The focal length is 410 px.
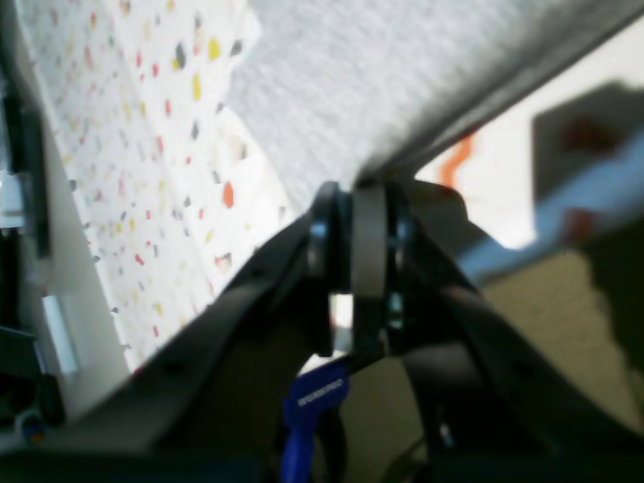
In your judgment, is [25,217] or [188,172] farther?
[25,217]

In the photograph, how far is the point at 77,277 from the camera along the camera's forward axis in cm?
54.8

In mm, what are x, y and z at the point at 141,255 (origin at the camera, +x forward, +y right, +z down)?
(332, -140, 11)

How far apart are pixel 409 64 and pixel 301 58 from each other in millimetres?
50

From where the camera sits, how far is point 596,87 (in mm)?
81

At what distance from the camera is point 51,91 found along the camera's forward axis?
48.5 centimetres

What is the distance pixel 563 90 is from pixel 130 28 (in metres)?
0.275

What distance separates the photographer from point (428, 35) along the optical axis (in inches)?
4.23

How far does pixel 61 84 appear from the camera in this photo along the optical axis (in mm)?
443

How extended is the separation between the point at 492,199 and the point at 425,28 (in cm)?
5.0

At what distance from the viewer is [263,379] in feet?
0.267

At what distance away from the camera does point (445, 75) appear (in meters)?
0.105

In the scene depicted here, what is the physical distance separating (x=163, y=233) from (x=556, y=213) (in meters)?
0.252

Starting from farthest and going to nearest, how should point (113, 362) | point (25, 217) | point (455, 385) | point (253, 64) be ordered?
point (25, 217), point (113, 362), point (253, 64), point (455, 385)

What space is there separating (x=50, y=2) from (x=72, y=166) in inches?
6.33

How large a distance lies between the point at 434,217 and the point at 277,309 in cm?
5.8

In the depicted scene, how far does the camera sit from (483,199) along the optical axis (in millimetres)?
106

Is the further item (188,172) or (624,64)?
(188,172)

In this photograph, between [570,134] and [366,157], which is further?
[366,157]

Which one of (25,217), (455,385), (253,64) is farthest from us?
(25,217)

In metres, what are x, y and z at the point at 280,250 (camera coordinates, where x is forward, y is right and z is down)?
(0.096, -0.009, 0.002)

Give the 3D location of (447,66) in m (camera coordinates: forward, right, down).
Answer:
(0.105, 0.033, -0.046)

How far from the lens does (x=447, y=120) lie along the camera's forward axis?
4.25 inches
